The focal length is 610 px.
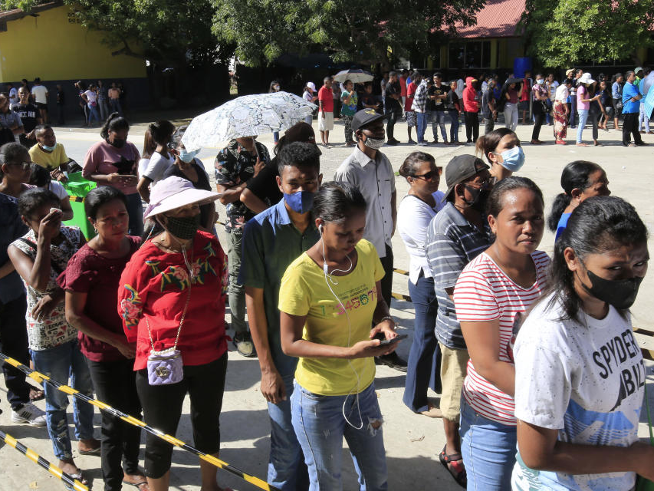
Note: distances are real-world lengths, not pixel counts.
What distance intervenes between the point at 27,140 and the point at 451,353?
8.15m

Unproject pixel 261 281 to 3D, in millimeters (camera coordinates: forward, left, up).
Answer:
(3302, 351, -196)

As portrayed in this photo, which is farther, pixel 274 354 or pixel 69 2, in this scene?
pixel 69 2

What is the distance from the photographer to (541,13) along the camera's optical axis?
23.1m

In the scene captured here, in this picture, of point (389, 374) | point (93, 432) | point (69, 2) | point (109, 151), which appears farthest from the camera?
point (69, 2)

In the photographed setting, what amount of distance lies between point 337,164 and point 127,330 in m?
11.4

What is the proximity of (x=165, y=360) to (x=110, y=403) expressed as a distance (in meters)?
0.76

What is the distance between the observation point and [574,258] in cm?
198

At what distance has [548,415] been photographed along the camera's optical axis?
1.90 metres

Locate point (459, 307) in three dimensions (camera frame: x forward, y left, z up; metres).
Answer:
(2.53, -0.54, -0.25)

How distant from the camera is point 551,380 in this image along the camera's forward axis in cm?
188

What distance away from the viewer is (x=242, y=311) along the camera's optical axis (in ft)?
18.4

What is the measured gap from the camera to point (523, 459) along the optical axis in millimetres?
2009

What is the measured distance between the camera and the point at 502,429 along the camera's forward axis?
2.55 m

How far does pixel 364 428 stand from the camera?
2905 mm

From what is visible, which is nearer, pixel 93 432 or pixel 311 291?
pixel 311 291

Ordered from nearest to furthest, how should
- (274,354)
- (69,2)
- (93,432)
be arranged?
1. (274,354)
2. (93,432)
3. (69,2)

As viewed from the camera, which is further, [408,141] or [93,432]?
[408,141]

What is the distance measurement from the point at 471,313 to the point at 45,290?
271 cm

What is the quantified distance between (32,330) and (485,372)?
112 inches

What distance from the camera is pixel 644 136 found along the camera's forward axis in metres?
18.0

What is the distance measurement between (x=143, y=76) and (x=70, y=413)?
2961cm

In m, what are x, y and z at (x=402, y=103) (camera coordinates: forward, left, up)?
(23.39, -2.85, 5.40)
